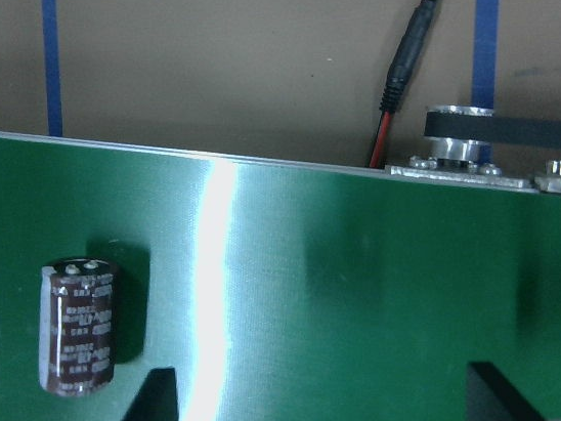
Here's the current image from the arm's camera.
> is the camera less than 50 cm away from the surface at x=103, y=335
yes
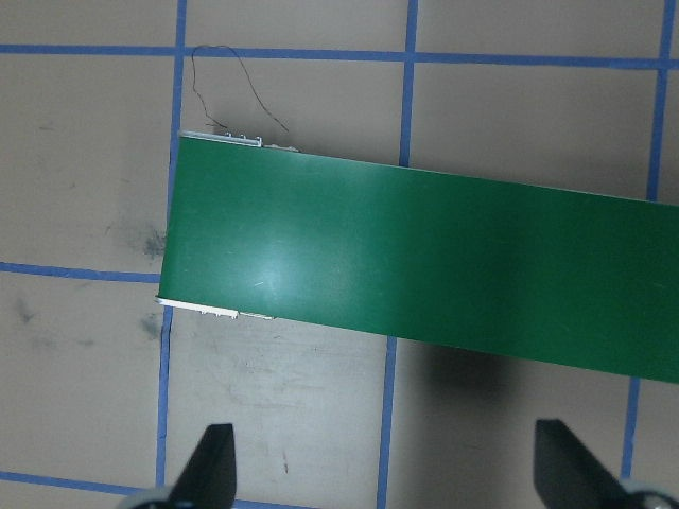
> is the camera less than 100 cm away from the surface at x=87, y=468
yes
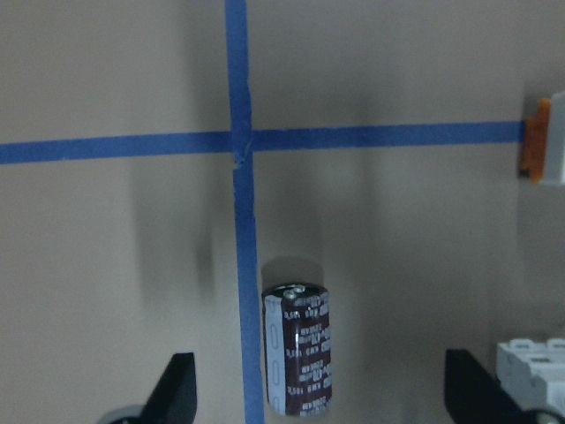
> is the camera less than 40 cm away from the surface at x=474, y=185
yes
